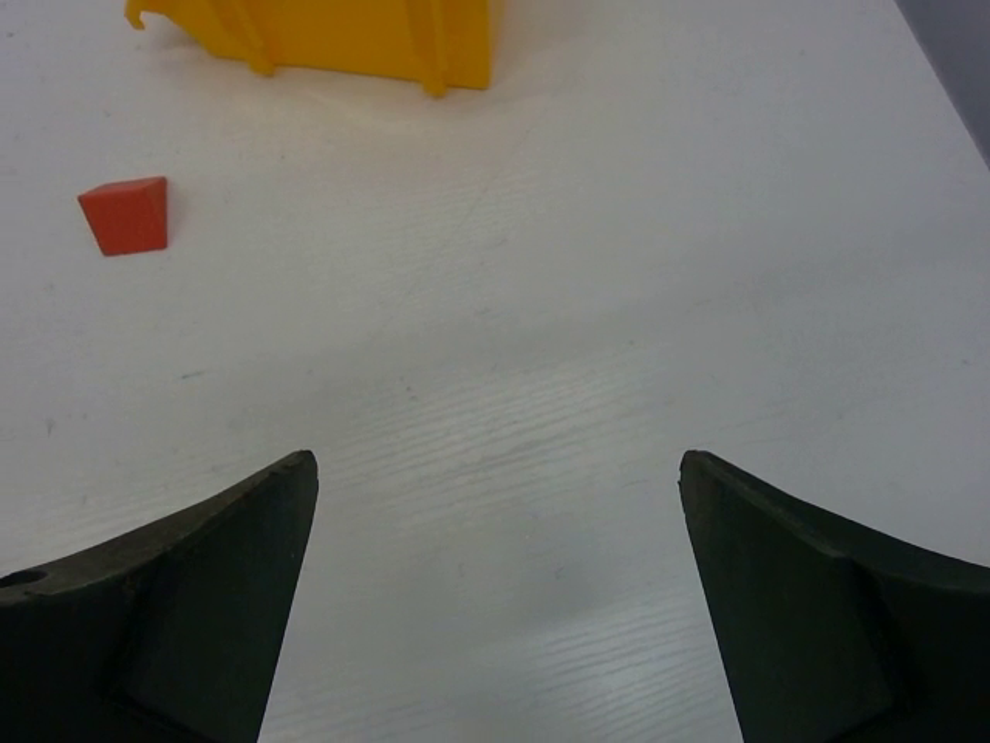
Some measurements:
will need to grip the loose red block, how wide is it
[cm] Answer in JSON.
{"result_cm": 3.3}
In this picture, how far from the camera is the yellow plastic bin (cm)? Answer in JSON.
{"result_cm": 28.6}
